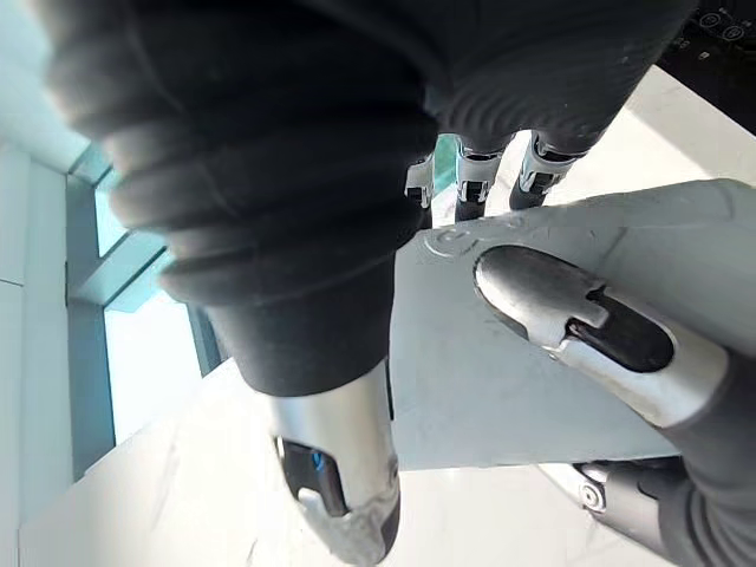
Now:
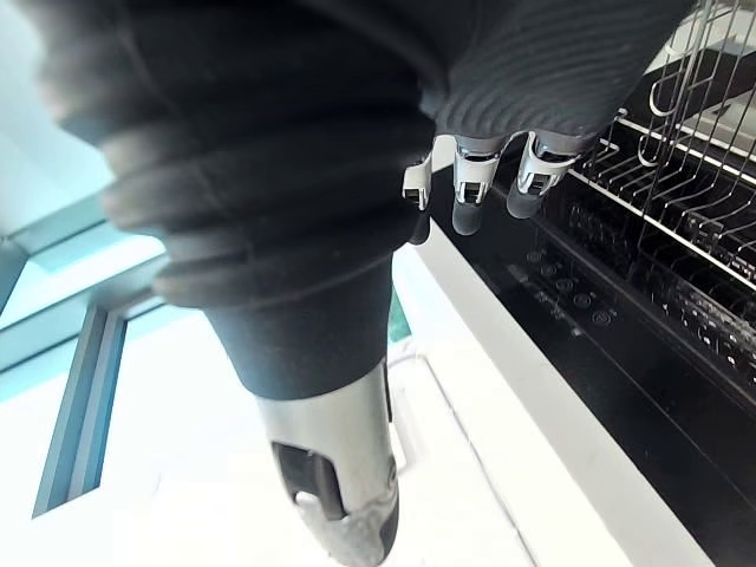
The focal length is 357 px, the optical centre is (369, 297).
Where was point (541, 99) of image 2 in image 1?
on the gripper
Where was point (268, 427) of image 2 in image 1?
on the gripper
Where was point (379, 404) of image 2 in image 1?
on the gripper
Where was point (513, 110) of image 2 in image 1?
on the gripper
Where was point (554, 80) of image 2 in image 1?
on the gripper
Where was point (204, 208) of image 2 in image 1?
on the gripper
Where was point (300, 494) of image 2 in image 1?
on the gripper
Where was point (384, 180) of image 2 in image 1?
on the gripper
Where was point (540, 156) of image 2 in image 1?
on the gripper
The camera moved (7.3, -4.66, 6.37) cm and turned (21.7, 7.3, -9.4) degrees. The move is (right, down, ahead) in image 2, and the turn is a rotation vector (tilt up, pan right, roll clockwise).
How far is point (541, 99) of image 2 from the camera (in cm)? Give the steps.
In image 1: it moves with the camera, so can't triangulate
Depth ≈ 7.6 cm
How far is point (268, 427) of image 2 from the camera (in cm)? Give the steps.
In image 1: it moves with the camera, so can't triangulate
Depth ≈ 7.3 cm
